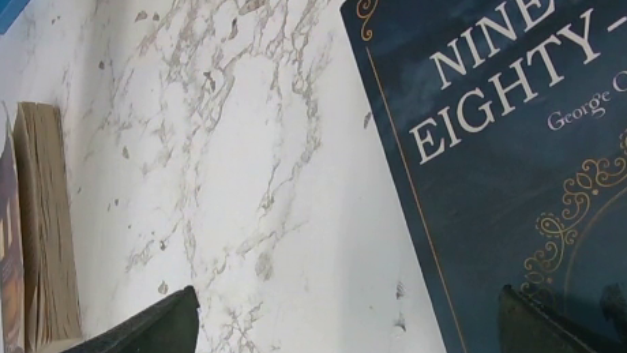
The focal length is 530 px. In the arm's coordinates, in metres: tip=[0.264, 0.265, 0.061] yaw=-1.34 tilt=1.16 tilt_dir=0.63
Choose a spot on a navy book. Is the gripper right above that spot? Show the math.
Navy book: at (577, 66)
Going straight down, the gripper lands at: (422, 304)
Error right in the image ≈ 0.057 m
Error up in the image ≈ 0.064 m
Image right, in the arm's axes = (cos(yaw), sin(yaw)) = (cos(-1.34), sin(-1.34)) = (0.229, -0.973)
Image up, in the arm's axes = (-sin(yaw), cos(yaw)) = (0.973, 0.229)
Move = error right × image right + error up × image up = 0.057 × (0.229, -0.973) + 0.064 × (0.973, 0.229) = (0.075, -0.041) m
Goal = tip + move = (0.264, 0.265) + (0.075, -0.041) = (0.339, 0.224) m
Distance to move = √(0.075² + (-0.041)²) = 0.085 m
Lined up (within 0.02 m)? 0.085 ≥ 0.02, so no
